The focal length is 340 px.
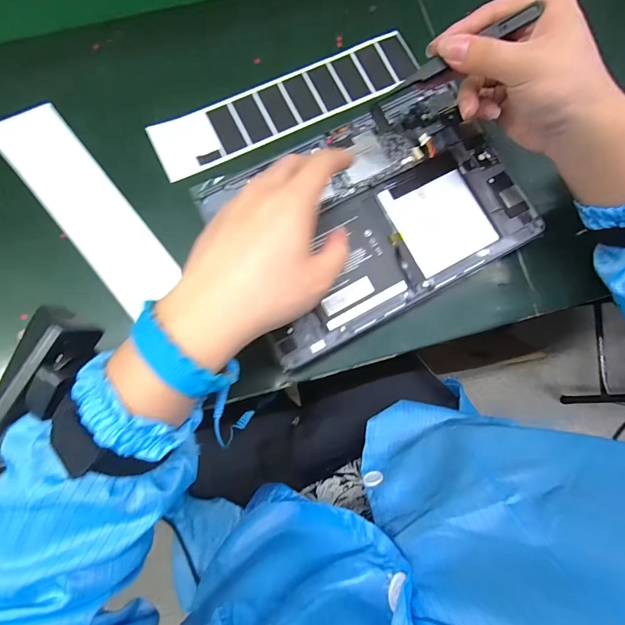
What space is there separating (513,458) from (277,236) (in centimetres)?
23.8

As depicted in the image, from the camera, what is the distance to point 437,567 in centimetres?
20.9

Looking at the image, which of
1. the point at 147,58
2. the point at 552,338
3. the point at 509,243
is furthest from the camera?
the point at 552,338

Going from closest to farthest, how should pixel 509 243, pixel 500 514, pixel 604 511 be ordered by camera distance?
pixel 604 511
pixel 500 514
pixel 509 243

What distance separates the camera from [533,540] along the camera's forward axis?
0.207 m

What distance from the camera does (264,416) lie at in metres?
0.485

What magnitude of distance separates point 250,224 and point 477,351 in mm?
814

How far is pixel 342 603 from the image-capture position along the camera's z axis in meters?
0.209

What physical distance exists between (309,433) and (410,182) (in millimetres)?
320

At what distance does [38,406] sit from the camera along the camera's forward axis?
7.53 inches

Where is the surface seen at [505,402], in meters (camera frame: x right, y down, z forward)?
(0.568, 0.265, 1.014)

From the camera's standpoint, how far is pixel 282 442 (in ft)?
1.447

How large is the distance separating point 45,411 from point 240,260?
0.137 m

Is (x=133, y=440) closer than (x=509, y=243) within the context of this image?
Yes

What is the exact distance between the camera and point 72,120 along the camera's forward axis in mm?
322

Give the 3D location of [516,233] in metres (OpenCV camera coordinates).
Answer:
(0.178, -0.069, 0.300)

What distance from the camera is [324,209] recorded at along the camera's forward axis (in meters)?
0.297

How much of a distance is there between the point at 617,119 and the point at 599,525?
25.2cm

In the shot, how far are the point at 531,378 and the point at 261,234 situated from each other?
1169 millimetres

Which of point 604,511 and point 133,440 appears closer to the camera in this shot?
point 133,440

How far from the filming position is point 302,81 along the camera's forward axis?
0.341 m

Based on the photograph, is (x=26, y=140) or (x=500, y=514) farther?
(x=26, y=140)

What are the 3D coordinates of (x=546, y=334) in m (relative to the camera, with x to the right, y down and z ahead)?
(0.739, 0.069, 1.087)
